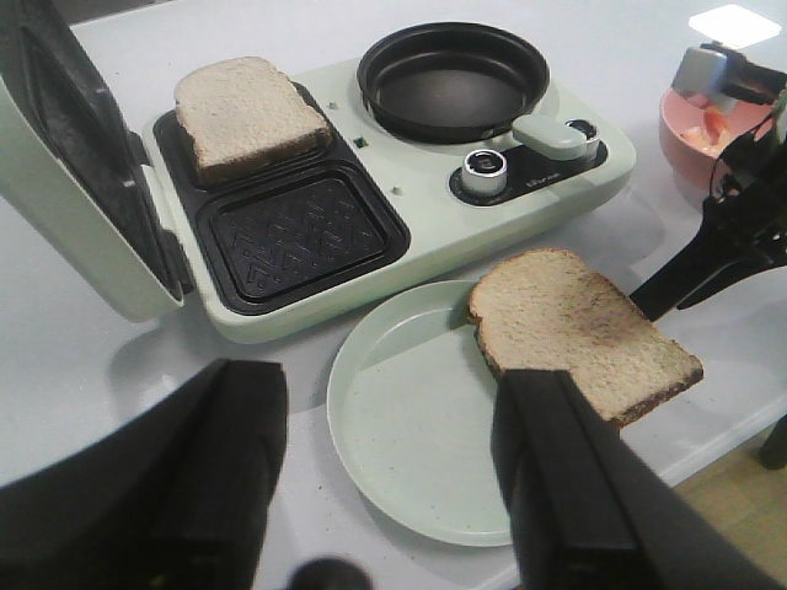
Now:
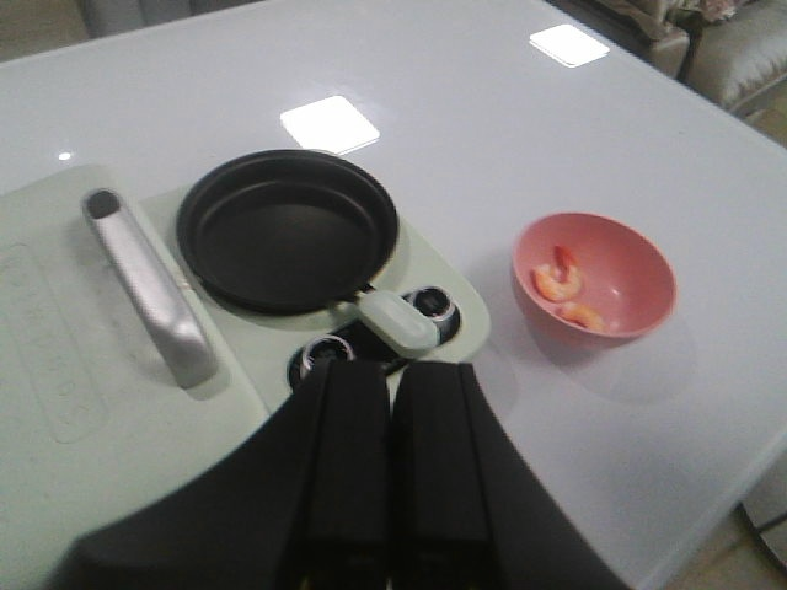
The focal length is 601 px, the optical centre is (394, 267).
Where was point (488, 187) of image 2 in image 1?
[640, 73]
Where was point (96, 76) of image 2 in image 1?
out of view
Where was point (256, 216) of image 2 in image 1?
[422, 78]
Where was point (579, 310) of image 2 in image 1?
hidden
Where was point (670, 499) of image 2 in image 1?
out of view
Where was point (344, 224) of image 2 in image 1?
[500, 83]
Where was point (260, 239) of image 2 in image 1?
[425, 93]
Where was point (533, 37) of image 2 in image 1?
out of view
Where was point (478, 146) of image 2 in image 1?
[631, 41]
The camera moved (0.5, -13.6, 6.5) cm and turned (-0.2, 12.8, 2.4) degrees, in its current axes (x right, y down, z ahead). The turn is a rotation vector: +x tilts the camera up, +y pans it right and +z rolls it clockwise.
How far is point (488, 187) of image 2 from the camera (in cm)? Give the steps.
Same point in image 1: (640, 73)
Lens distortion: small
With the camera's turn undone = (640, 73) rotated by (0.2, -12.8, -2.4) degrees = (487, 76)
Parallax in y = 76 - 187 = -111 px
Pixels from centre = 76 - 267 = -191 px
Depth = (focal length * move down - pixels from centre * move ahead) / parallax = (601 * (-13.6) - (-191) * 6.5) / (-111) = (-8173.6 - (-1241.5)) / (-111) = -6932.1 / (-111) = 62.5 cm
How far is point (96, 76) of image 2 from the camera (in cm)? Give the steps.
Same point in image 1: out of view, so can't triangulate
Depth ≈ 67.2 cm
